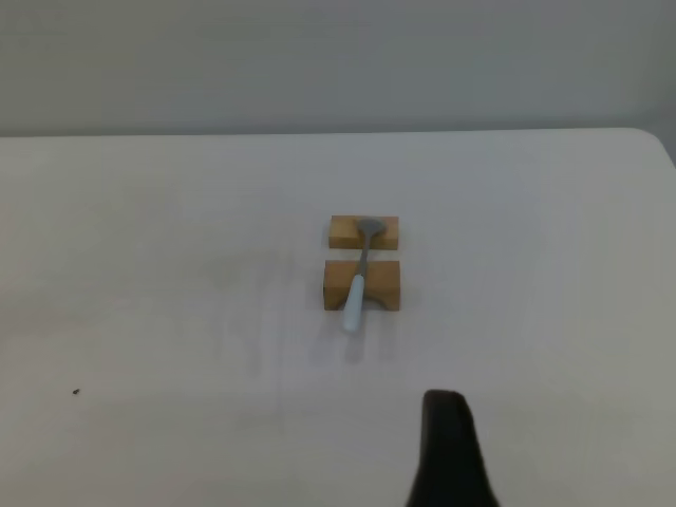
The Euclidean distance from the surface at (32, 343) to the surface at (184, 480) measures 180 mm.
In camera coordinates, the surface at (32, 343) has a depth of 502 mm.
The distance from the camera to the surface at (184, 480) is 415 mm.
The surface at (144, 164) sits deeper in the scene than the surface at (77, 473), by 255 mm.
The segment joining the surface at (329, 168) and the surface at (62, 407) has a length of 340 mm.
Looking at the surface at (523, 96) and the surface at (62, 407), the one further back is the surface at (523, 96).
The distance from the camera to the surface at (329, 168) comes out to 662 mm.
The estimated distance from the surface at (523, 96) to the surface at (144, 164) is 412 mm.
